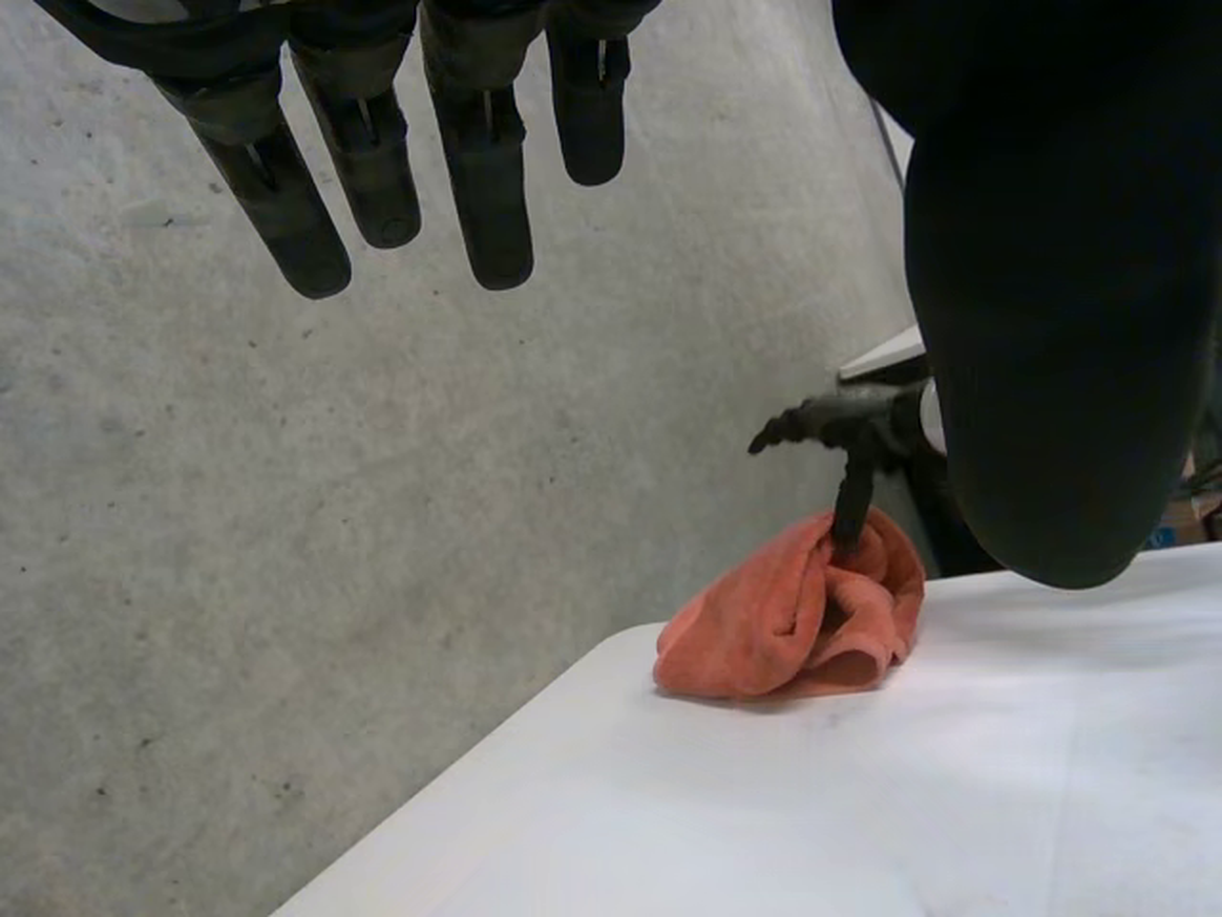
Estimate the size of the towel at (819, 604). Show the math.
True size ≈ 23.5 cm
Endpoints: (675, 617), (922, 595)
Size in pixels = sqrt((922 - 675)^2 + (617 - 595)^2) = 248 px
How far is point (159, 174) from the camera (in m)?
0.657
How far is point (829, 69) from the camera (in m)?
2.223
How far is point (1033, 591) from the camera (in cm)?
60.7
